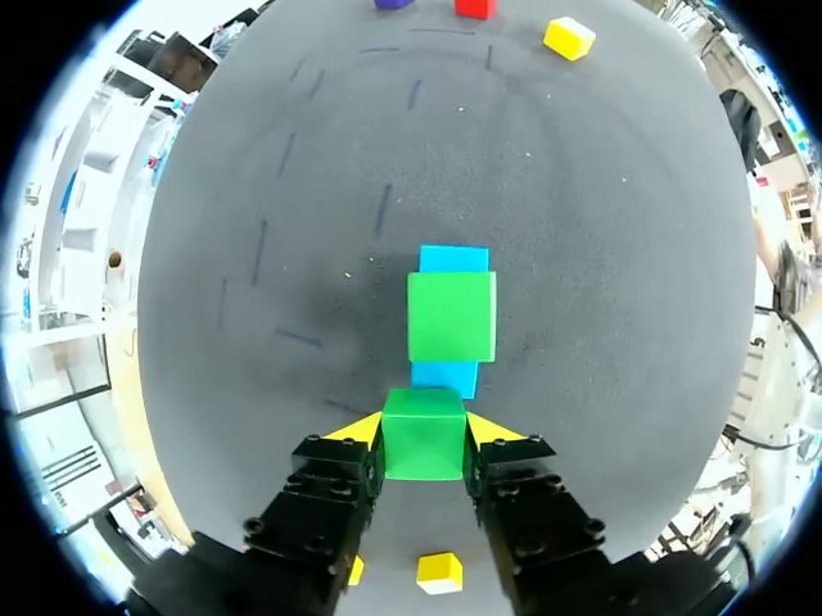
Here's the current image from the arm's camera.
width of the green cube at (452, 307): 2.9 centimetres.
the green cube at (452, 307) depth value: 8.9 centimetres.
